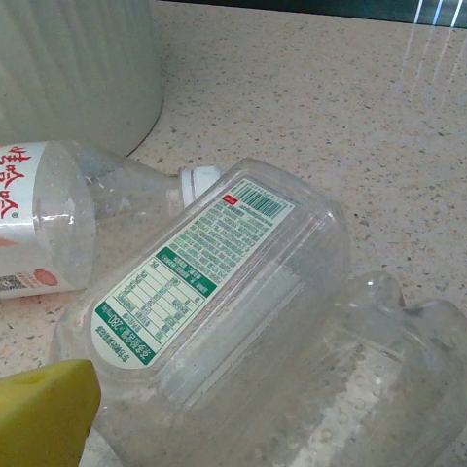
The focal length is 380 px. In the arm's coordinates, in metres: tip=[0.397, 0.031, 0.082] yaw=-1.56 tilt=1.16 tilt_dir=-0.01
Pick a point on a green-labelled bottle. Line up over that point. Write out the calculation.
Green-labelled bottle: at (249, 311)
Where the gripper would land: (283, 401)
Offset right in the image ~ -0.010 m
Offset up in the image ~ 0.025 m
Image right, in the arm's axes = (cos(yaw), sin(yaw)) = (cos(-1.56), sin(-1.56)) = (0.011, -1.000)
Image up, in the arm's axes = (-sin(yaw), cos(yaw)) = (1.000, 0.011)
Move = offset right * image right + offset up * image up = -0.010 * (0.011, -1.000) + 0.025 * (1.000, 0.011) = (0.025, 0.010) m
Goal = tip + move = (0.397, 0.031) + (0.025, 0.010) = (0.422, 0.041) m
Length of the move = sqrt(0.025**2 + 0.010**2) = 0.027 m
Lined up to begin with (within 0.02 m)? 0.027 >= 0.02, so no
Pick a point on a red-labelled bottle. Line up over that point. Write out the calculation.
Red-labelled bottle: at (16, 224)
Where the gripper would land: (283, 401)
Offset right in the image ~ -0.100 m
Offset up in the image ~ 0.063 m
Image right, in the arm's axes = (cos(yaw), sin(yaw)) = (cos(-1.56), sin(-1.56)) = (0.011, -1.000)
Image up, in the arm's axes = (-sin(yaw), cos(yaw)) = (1.000, 0.011)
Move = offset right * image right + offset up * image up = -0.100 * (0.011, -1.000) + 0.063 * (1.000, 0.011) = (0.062, 0.101) m
Goal = tip + move = (0.397, 0.031) + (0.062, 0.101) = (0.459, 0.132) m
Length of the move = sqrt(0.062**2 + 0.101**2) = 0.119 m
Lined up to begin with (within 0.02 m)? 0.119 >= 0.02, so no
